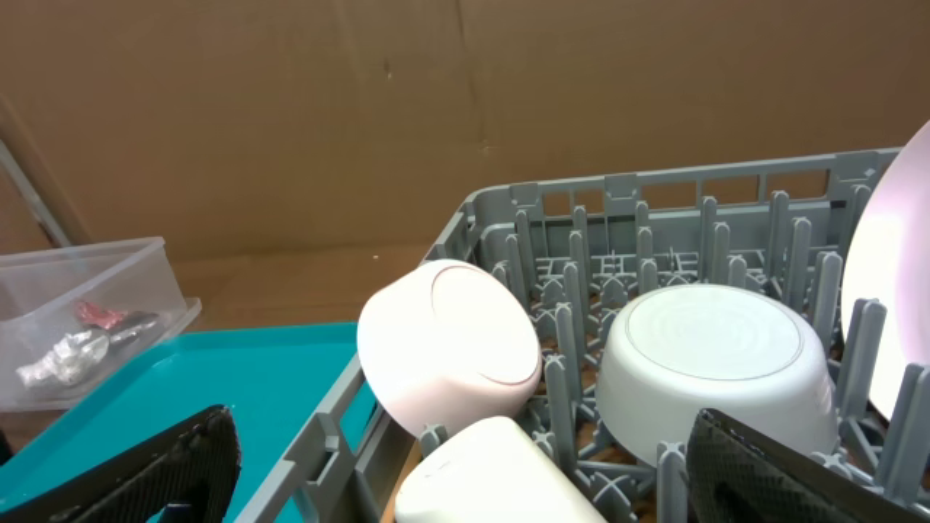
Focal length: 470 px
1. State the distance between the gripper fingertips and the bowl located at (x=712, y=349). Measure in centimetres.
17.8 cm
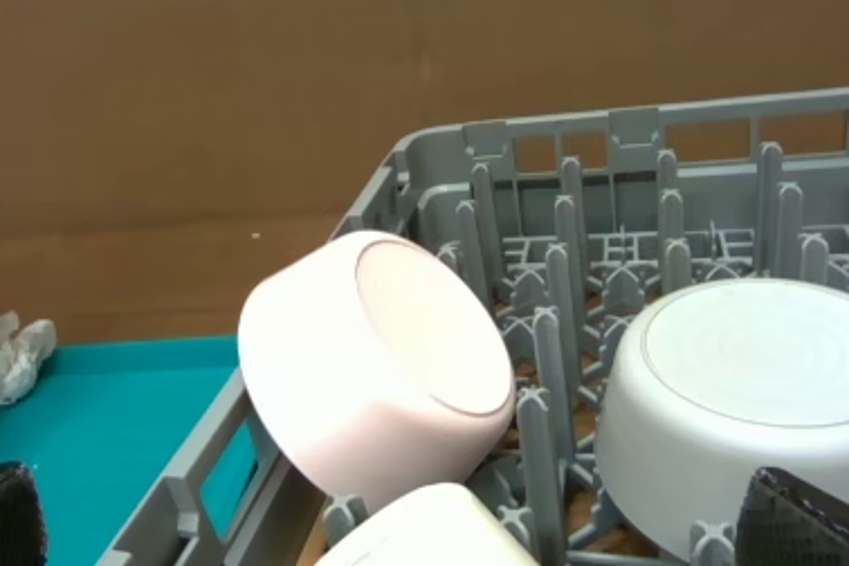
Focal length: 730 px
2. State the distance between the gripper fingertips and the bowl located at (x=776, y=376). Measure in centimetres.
17.9 cm
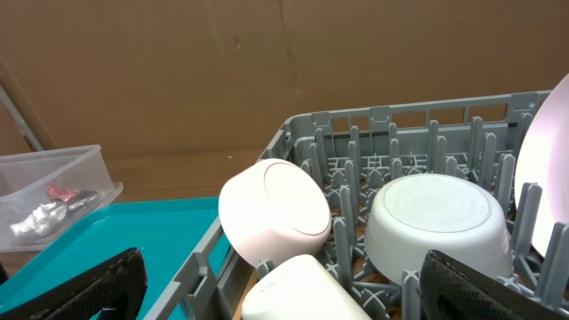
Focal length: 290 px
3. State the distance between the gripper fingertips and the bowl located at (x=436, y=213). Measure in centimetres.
17.8 cm
